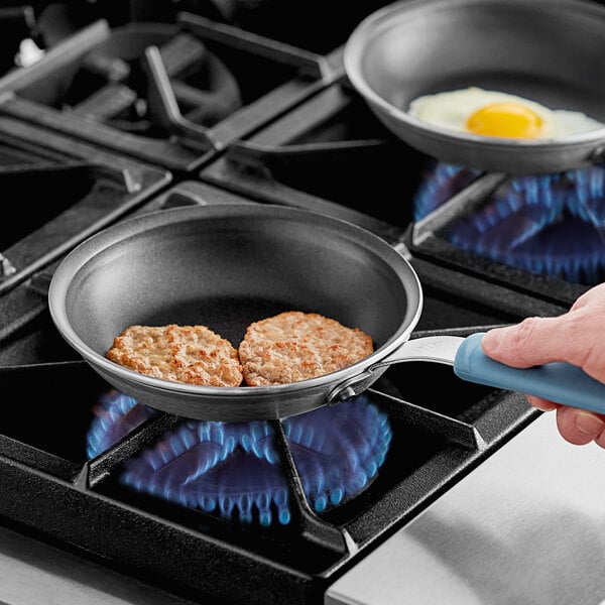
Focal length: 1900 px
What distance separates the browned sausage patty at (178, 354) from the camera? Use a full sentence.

Measured from the camera, the browned sausage patty at (178, 354) is 1004 mm away.

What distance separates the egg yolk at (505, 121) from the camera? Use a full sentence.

Measured from the camera, the egg yolk at (505, 121) is 1223 mm away.

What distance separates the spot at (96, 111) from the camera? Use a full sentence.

Measured from the camera, the spot at (96, 111) is 1301 mm away.

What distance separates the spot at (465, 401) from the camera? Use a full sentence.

Measured from the camera, the spot at (465, 401) is 1033 mm away.

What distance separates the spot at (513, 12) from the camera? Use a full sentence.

Measured from the camera, the spot at (513, 12) is 1296 mm away.

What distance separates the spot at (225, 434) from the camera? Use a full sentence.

Measured from the camera, the spot at (225, 434) is 986 mm away.

